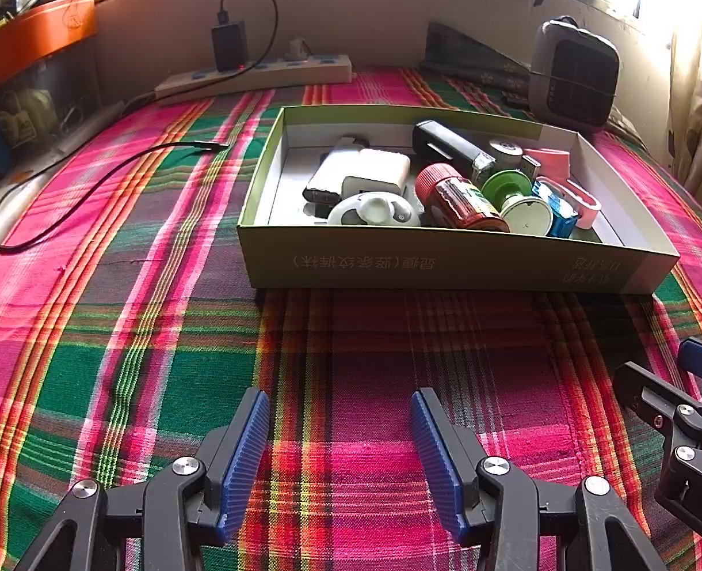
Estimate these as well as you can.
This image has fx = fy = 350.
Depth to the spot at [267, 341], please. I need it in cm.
Close to 14.1 cm.
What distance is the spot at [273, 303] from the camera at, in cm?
Approximately 15.4 cm.
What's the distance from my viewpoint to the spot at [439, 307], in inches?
Estimated at 6.1 in.
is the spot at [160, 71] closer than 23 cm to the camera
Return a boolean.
False
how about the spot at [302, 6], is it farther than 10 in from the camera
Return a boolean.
True
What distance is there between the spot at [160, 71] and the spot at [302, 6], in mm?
242 mm
